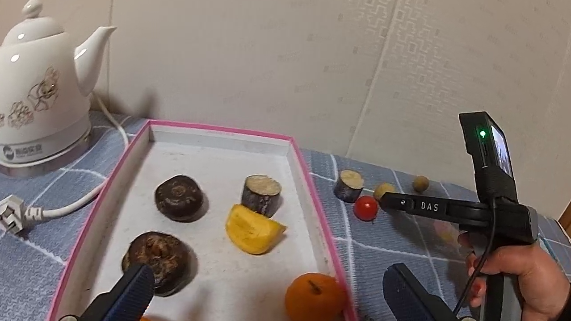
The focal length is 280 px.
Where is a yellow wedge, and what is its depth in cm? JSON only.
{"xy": [254, 230], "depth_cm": 20.7}
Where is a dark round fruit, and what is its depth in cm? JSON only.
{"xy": [163, 261], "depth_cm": 16.9}
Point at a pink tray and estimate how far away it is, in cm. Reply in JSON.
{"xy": [285, 244], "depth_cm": 23.8}
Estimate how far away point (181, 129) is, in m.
0.327
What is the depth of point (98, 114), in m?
0.364
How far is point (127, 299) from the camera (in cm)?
8.0
